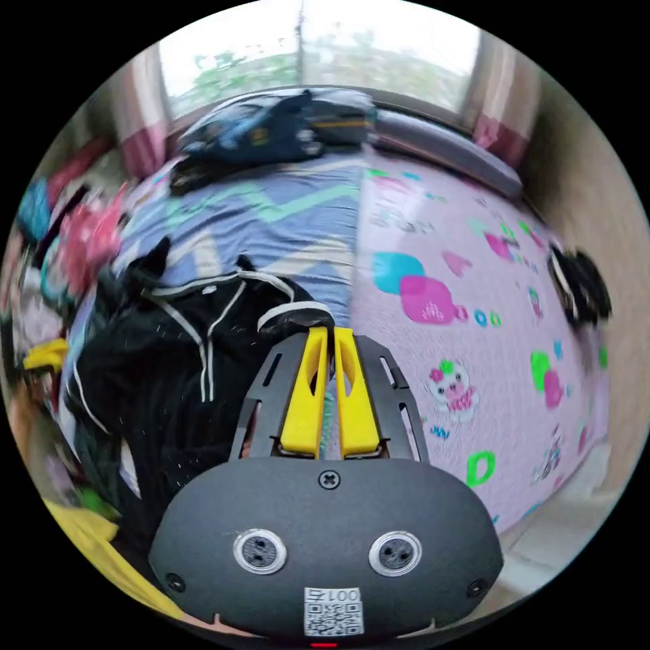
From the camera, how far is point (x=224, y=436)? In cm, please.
21.9 cm
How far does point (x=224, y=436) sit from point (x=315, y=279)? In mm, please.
281 mm
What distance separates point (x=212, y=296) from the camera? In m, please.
0.276 m
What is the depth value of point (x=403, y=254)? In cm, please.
39.7 cm
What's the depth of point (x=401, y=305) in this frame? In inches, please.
13.8 in
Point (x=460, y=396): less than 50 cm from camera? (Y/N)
Y
